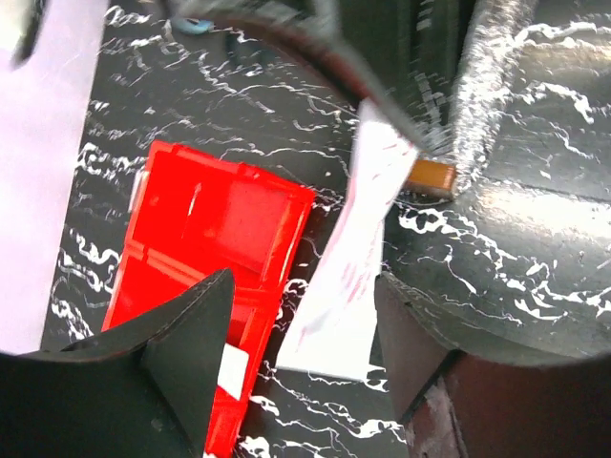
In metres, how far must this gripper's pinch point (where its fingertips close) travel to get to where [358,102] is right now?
0.085

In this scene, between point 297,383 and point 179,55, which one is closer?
point 297,383

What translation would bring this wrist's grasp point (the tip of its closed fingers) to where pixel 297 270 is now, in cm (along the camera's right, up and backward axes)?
(-0.9, -2.3, -26.5)

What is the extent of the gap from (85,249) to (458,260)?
519 mm

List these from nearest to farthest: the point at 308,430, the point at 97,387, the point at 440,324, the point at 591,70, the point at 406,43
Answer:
the point at 97,387, the point at 440,324, the point at 406,43, the point at 591,70, the point at 308,430

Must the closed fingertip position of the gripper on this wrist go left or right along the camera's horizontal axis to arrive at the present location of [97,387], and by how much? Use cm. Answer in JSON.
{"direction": "left", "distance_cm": 3.0}

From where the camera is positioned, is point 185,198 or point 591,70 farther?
point 185,198

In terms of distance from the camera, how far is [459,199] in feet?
1.145

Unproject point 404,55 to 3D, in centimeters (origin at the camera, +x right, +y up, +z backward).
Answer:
(3.4, 6.1, -12.8)

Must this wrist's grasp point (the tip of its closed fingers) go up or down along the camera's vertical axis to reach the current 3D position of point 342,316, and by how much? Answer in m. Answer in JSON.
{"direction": "down", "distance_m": 0.021}

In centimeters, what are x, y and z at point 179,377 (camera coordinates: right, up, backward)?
(-3.1, -3.6, -9.1)

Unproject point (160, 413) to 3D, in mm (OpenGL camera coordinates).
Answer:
(-32, -39, -80)

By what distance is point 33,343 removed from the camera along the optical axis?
588mm

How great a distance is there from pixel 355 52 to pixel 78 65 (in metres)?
0.583

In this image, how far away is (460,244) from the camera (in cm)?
34.8

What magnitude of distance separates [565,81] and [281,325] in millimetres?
360

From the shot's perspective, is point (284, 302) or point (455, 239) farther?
point (284, 302)

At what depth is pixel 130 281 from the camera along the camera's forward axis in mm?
426

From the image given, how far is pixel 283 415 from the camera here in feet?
1.366

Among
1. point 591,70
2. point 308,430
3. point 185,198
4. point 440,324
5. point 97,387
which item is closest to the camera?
point 97,387

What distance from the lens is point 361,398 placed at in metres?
0.381

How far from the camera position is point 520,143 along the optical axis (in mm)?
330

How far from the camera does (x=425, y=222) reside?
1.184 ft

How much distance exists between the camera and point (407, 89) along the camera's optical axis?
0.135 meters

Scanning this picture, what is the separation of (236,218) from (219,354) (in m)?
0.326

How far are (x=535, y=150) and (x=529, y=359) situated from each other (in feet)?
1.045

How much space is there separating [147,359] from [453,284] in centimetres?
32.4
